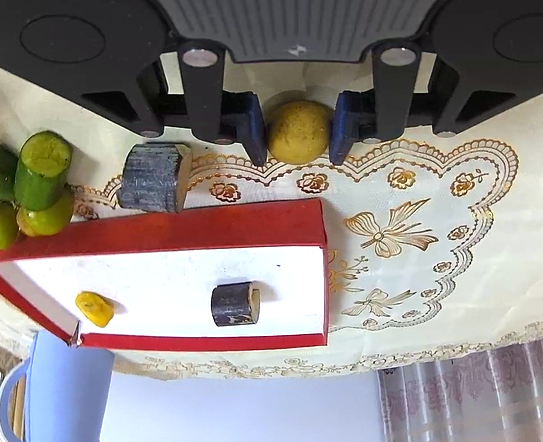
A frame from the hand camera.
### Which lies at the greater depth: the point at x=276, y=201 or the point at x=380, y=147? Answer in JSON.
{"result": "point at x=276, y=201"}

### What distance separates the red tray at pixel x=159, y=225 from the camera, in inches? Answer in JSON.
{"result_in": 8.1}

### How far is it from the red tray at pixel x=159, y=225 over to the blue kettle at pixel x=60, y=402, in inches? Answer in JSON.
{"result_in": 17.0}

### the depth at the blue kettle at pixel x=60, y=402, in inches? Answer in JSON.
{"result_in": 15.7}

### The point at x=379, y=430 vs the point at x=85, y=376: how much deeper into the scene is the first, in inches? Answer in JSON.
{"result_in": 25.1}

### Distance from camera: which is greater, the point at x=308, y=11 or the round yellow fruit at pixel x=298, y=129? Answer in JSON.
{"result": "round yellow fruit at pixel x=298, y=129"}

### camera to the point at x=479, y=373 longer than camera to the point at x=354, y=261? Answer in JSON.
{"result": true}

